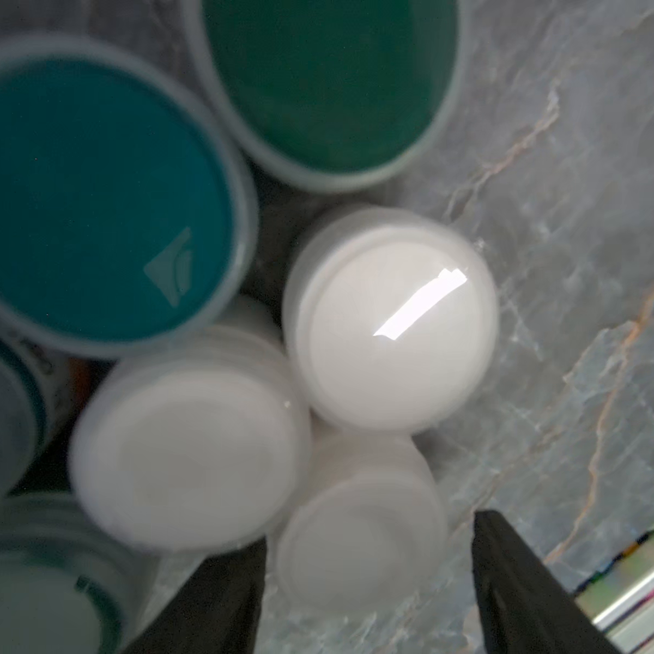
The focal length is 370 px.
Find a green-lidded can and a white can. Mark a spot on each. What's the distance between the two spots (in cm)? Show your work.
Green-lidded can: at (89, 207), depth ≈ 4.1 cm
White can: at (191, 432), depth ≈ 5.2 cm
Difference in the image plane ≈ 2.7 cm
Depth difference = 5.2 - 4.1 = 1.1 cm
Distance = √(difference in the image plane² + depth difference²) = √(2.7² + 1.1²) = 2.9 cm
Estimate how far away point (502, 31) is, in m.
0.075
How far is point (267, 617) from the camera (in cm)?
11.2
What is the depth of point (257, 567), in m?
0.085
